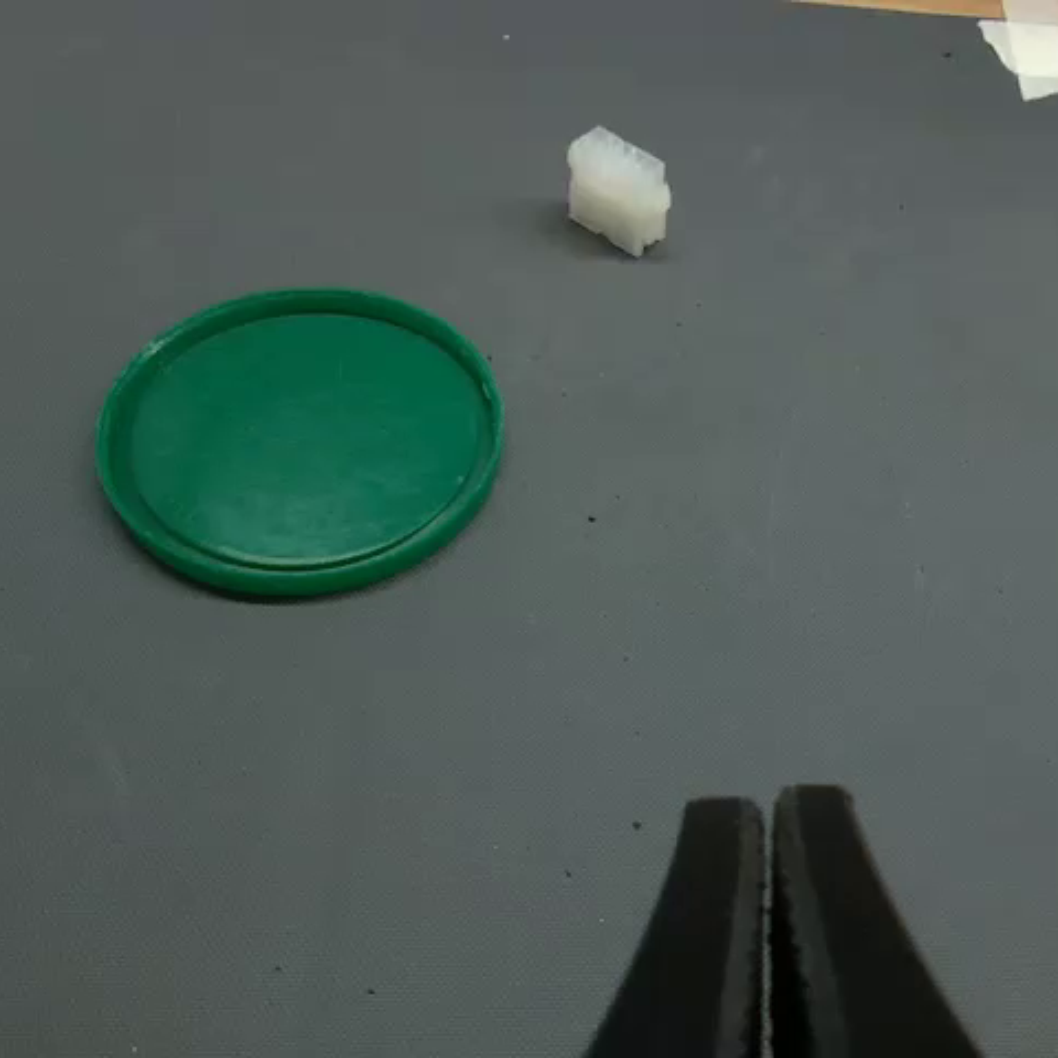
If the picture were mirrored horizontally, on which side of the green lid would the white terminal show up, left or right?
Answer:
Left.
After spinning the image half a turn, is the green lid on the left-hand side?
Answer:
No.
